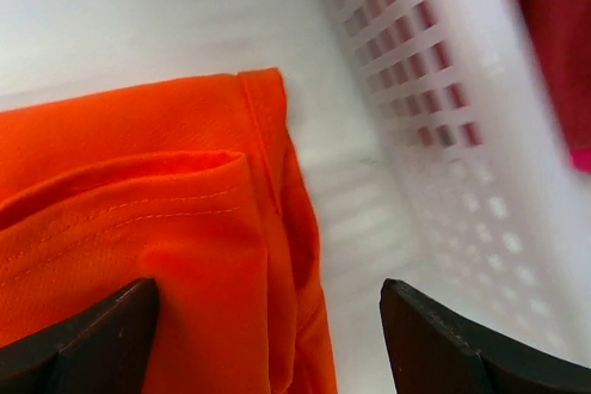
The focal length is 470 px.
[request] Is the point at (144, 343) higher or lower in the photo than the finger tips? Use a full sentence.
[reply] The point at (144, 343) is lower in the photo.
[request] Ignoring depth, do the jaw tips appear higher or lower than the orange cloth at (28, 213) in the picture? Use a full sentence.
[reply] In the picture, the jaw tips appear lower than the orange cloth at (28, 213).
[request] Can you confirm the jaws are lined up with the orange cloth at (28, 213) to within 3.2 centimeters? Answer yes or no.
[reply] no
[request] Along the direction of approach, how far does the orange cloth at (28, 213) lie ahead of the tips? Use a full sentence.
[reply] The along-axis distance from the fingertips to the orange cloth at (28, 213) works out to 9 millimeters.
